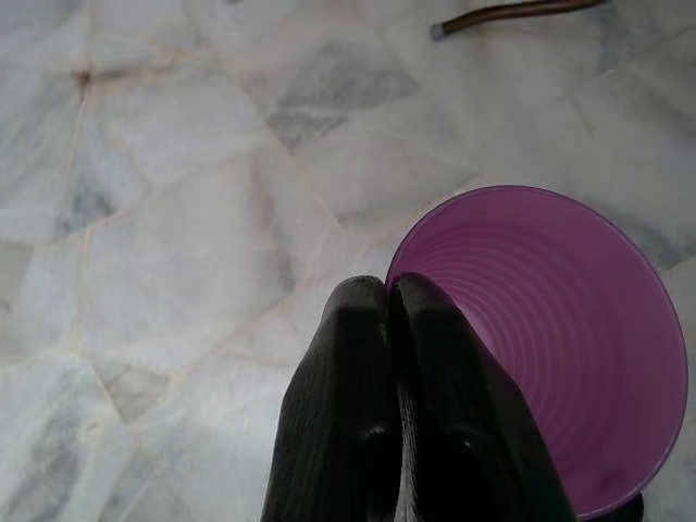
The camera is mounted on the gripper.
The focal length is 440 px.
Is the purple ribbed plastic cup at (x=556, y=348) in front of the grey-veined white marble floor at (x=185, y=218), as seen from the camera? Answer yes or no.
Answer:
Yes.
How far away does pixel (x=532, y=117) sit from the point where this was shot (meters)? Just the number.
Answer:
0.80
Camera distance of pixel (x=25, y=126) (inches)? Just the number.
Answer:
33
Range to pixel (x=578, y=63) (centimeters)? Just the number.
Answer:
81
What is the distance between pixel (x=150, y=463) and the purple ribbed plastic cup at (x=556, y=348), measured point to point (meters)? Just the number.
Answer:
0.74
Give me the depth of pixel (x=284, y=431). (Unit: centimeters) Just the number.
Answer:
6
